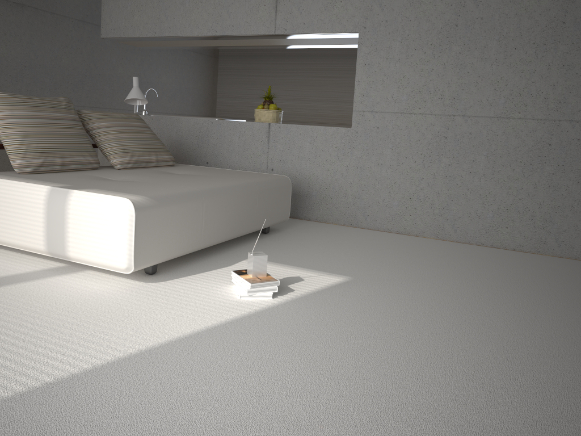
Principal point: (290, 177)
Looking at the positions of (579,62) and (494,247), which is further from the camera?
(494,247)

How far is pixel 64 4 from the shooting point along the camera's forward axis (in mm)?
6942

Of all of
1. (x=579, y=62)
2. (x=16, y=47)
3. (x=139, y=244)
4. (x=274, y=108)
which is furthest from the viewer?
(x=16, y=47)

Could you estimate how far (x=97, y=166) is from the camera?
4227 mm

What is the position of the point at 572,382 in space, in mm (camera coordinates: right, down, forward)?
(1175, 851, 2088)

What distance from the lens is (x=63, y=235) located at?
10.0 ft

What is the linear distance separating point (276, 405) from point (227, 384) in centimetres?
22

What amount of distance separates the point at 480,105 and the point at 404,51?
0.88 meters

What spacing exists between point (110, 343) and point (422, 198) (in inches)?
135

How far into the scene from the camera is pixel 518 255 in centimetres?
437

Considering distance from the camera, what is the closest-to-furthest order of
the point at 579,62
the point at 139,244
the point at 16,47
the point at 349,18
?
the point at 139,244 < the point at 579,62 < the point at 349,18 < the point at 16,47

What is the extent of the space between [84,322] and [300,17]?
389cm

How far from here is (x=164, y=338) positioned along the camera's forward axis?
7.41 ft

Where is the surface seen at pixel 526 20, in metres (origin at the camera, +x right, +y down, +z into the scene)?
(2.06, -1.37, 4.38)

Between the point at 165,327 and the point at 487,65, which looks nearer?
the point at 165,327

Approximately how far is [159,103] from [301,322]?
713 cm

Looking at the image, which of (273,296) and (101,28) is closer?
(273,296)

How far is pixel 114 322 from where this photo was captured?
7.86 feet

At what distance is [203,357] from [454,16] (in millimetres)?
3865

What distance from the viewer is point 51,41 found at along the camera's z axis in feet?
22.4

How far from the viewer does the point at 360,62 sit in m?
5.03

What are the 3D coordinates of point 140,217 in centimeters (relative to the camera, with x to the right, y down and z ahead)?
(-86, 23, 288)

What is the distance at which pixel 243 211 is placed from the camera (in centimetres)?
395
